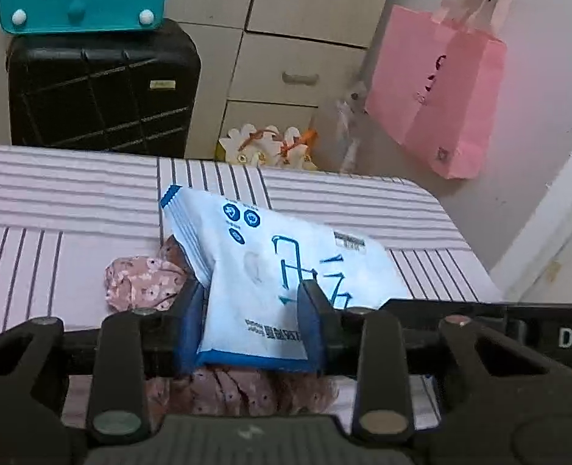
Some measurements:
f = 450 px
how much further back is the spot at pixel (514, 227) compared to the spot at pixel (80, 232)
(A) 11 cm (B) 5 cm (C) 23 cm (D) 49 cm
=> D
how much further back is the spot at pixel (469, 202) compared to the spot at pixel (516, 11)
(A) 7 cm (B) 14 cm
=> B
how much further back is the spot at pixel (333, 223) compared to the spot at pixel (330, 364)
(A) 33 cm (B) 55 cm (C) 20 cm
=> C
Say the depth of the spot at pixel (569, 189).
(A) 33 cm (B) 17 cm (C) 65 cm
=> C
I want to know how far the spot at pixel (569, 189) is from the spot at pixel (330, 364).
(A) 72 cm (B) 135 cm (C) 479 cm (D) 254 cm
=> A
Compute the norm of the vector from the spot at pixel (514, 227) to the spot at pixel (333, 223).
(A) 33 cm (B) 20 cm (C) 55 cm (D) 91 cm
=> C
